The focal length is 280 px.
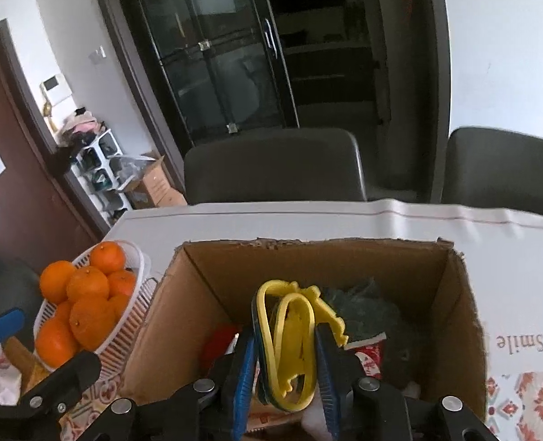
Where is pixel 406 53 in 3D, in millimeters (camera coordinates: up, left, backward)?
(836, -621, -1047)

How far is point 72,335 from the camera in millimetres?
277

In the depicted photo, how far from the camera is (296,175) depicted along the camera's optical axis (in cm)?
50.3

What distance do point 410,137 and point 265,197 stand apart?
1.18m

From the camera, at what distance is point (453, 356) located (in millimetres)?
148

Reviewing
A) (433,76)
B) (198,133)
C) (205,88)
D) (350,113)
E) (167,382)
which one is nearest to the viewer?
(167,382)

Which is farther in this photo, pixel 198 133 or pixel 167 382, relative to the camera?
pixel 198 133

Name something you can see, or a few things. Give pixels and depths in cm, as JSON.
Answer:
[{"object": "open cardboard box", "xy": [466, 311], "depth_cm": 13.9}]

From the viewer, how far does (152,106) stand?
1.42 meters

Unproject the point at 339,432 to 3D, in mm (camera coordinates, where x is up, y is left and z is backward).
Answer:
(-55, -18, -55)

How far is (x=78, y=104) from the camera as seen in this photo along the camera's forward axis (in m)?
1.45

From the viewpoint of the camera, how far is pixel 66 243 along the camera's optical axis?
5.243 feet

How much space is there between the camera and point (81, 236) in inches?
67.55

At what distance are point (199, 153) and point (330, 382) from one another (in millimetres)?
549

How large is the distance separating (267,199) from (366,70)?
108.08 inches

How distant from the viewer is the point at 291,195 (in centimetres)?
52.0

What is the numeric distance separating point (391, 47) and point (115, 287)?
1423 millimetres

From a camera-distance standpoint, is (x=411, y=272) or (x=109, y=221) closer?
(x=411, y=272)
